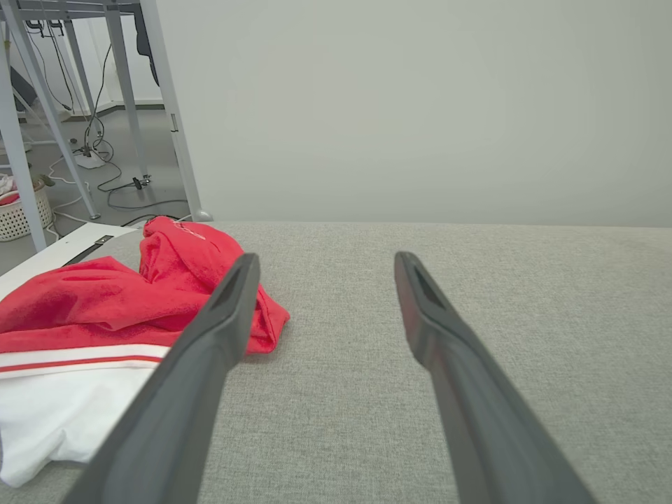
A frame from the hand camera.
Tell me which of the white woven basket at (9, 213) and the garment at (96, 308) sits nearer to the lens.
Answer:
garment
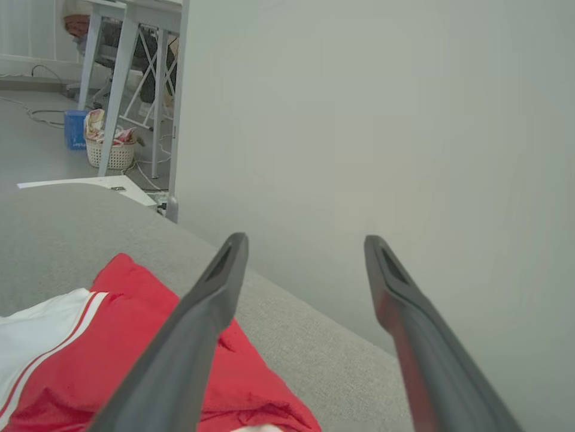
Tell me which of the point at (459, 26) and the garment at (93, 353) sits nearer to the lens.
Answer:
garment at (93, 353)
